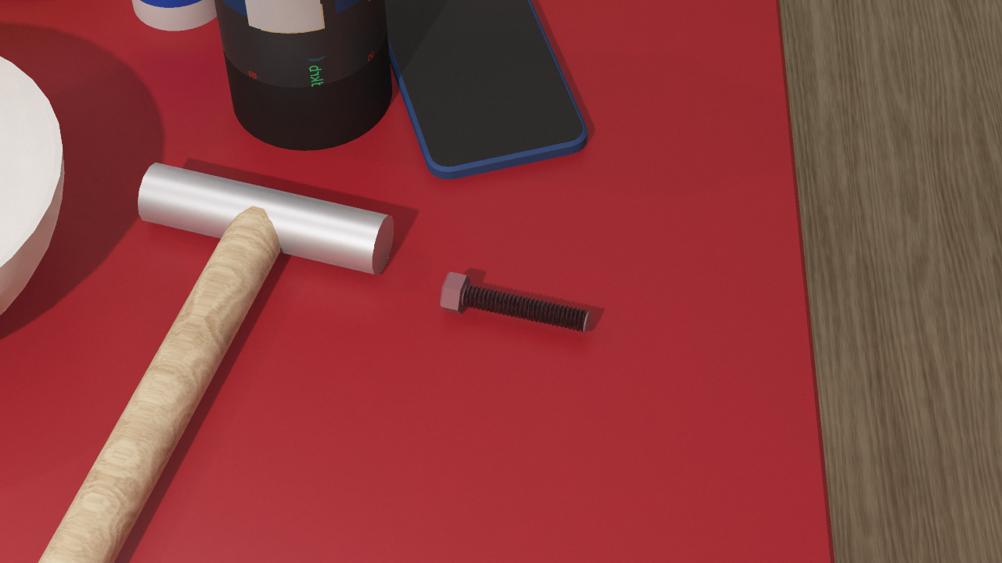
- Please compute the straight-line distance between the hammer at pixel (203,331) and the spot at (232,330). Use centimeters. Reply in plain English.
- The real-world distance between the hammer at pixel (203,331) and the spot at (232,330) is approximately 1.5 cm.
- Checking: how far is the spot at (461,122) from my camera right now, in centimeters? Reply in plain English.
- In this image, the depth of the spot at (461,122) is roughly 89.7 cm.
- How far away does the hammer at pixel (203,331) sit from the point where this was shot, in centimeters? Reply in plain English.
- As far as I can tell, the hammer at pixel (203,331) is 79.7 cm from the camera.
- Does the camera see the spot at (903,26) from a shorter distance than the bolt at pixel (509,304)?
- nope
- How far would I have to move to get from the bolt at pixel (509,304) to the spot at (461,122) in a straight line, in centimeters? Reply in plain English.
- In the real scene, the bolt at pixel (509,304) and the spot at (461,122) are separated by 11.5 cm, point to point.
